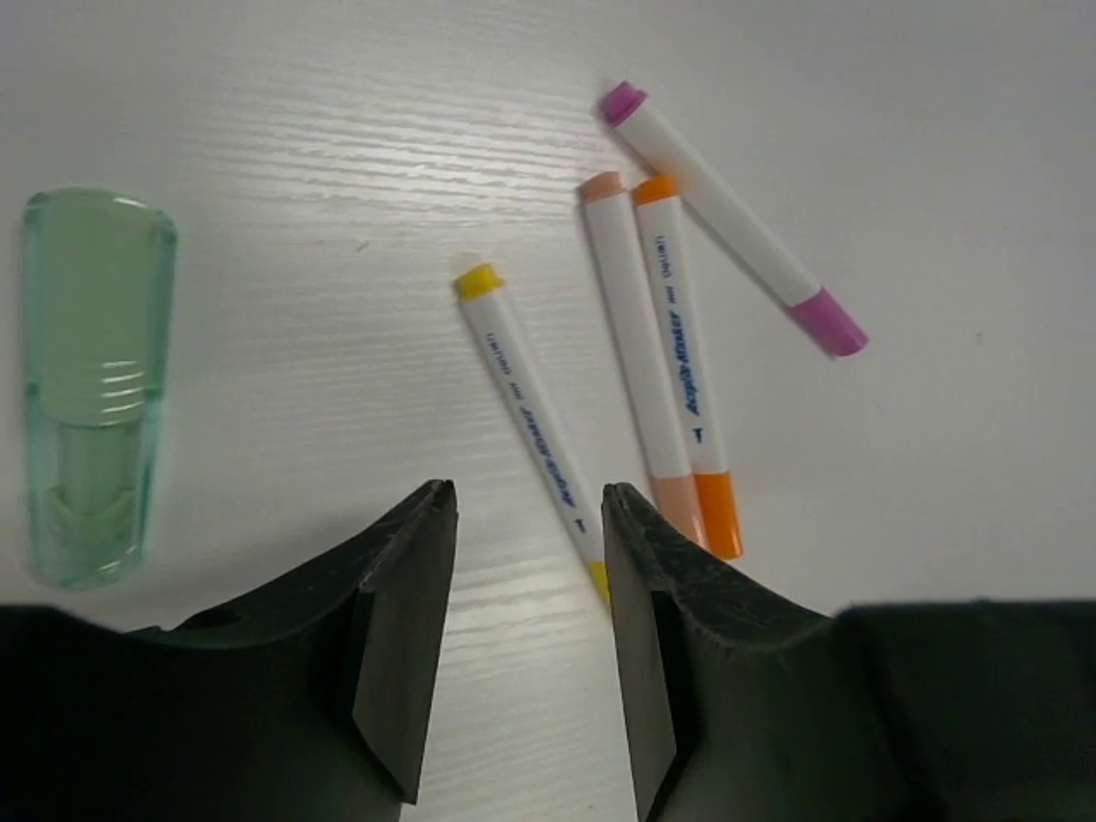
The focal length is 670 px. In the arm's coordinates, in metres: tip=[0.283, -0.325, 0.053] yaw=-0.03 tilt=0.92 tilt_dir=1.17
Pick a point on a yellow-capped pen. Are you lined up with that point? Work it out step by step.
Yellow-capped pen: pixel (531, 430)
Going straight down, the gripper lands at: (469, 472)
Offset right in the picture: about 0.018 m
Offset up in the picture: about 0.012 m
Picture right, in the arm's axes = (cos(yaw), sin(yaw)) = (cos(-0.03), sin(-0.03)) = (1.000, -0.030)
Picture up, in the arm's axes = (-sin(yaw), cos(yaw)) = (0.030, 1.000)
Move = offset right * picture right + offset up * picture up = 0.018 * (1.000, -0.030) + 0.012 * (0.030, 1.000) = (0.018, 0.011) m
Target = tip + move = (0.283, -0.325) + (0.018, 0.011) = (0.301, -0.314) m
Length of the move = sqrt(0.018^2 + 0.011^2) = 0.021 m
Lined up (within 0.02 m)? 0.021 >= 0.02, so no
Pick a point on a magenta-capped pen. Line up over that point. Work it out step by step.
Magenta-capped pen: pixel (728, 218)
Going straight down, the gripper lands at: (469, 472)
Offset right in the picture: about 0.083 m
Offset up in the picture: about 0.076 m
Picture right, in the arm's axes = (cos(yaw), sin(yaw)) = (cos(-0.03), sin(-0.03)) = (1.000, -0.030)
Picture up, in the arm's axes = (-sin(yaw), cos(yaw)) = (0.030, 1.000)
Move = offset right * picture right + offset up * picture up = 0.083 * (1.000, -0.030) + 0.076 * (0.030, 1.000) = (0.085, 0.074) m
Target = tip + move = (0.283, -0.325) + (0.085, 0.074) = (0.368, -0.251) m
Length of the move = sqrt(0.085^2 + 0.074^2) = 0.113 m
Lined up already (within 0.02 m)? 0.113 >= 0.02, so no
